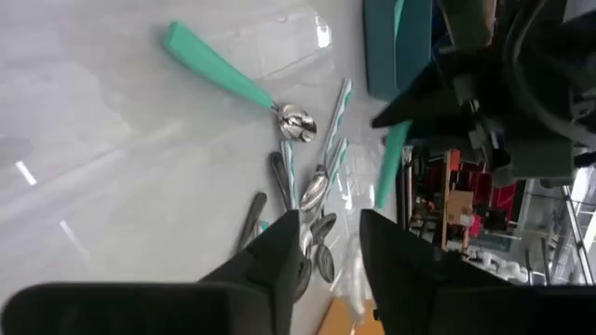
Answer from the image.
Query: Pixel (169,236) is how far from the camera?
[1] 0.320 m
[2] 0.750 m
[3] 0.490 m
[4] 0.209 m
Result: 4
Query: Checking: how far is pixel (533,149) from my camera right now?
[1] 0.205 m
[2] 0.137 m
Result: 1
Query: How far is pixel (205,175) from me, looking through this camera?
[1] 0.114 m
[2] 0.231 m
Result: 2
